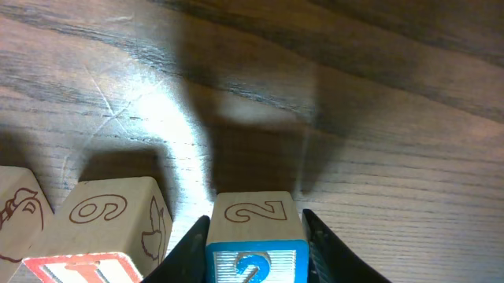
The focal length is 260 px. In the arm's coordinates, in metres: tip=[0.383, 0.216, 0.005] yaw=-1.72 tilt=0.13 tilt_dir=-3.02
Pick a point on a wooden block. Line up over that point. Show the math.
Wooden block: pixel (27, 212)
Where the gripper would land: (248, 208)
Gap right in the picture: about -0.078 m
Gap up in the picture: about 0.012 m
Picture right, in the arm's axes = (cos(yaw), sin(yaw)) = (cos(-1.72), sin(-1.72)) = (-0.149, -0.989)
Picture up, in the arm's axes = (-sin(yaw), cos(yaw)) = (0.989, -0.149)
Move = gap right * picture right + gap up * picture up = -0.078 * (-0.149, -0.989) + 0.012 * (0.989, -0.149) = (0.023, 0.075) m
Goal = tip + move = (0.383, 0.216) + (0.023, 0.075) = (0.406, 0.291) m
Length of the move = sqrt(0.023^2 + 0.075^2) = 0.078 m
Already lined up (within 0.02 m)? 0.078 >= 0.02, so no
